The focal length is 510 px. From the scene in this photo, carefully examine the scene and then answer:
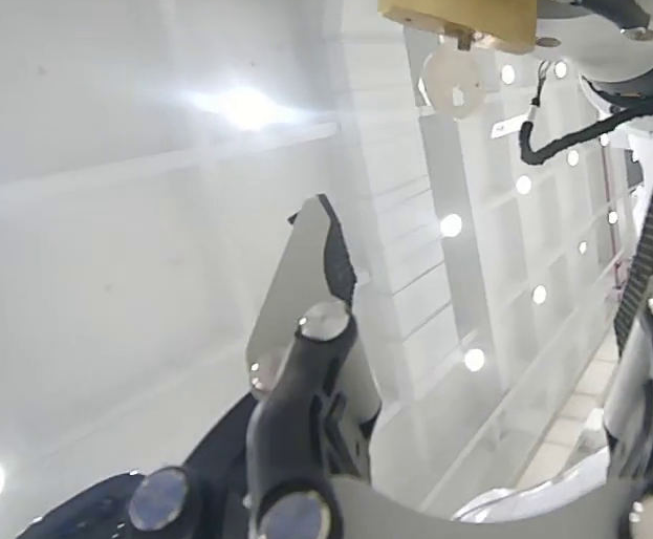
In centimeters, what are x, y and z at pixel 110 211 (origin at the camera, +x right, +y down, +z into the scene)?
(-114.5, -33.2, 306.6)

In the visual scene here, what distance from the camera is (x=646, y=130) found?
227mm

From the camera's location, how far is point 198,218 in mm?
3336

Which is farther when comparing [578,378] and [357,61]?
[578,378]

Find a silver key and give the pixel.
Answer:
(453, 79)

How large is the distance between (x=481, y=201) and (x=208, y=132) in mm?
2731

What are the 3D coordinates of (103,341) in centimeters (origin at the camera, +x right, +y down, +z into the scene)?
(-116.7, 36.8, 314.2)

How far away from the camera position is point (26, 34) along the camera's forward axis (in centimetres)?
272.1

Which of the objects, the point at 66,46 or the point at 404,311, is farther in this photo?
the point at 404,311

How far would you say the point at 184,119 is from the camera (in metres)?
3.198

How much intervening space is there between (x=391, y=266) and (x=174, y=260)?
1.596m

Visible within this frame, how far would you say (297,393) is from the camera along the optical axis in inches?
3.31

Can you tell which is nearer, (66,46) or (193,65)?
(66,46)

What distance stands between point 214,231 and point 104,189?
65.3cm

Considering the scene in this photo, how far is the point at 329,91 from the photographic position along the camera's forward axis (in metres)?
3.690

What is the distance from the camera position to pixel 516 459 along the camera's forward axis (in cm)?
530.5

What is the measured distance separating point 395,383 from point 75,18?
129.38 inches

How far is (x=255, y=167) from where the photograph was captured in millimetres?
3470
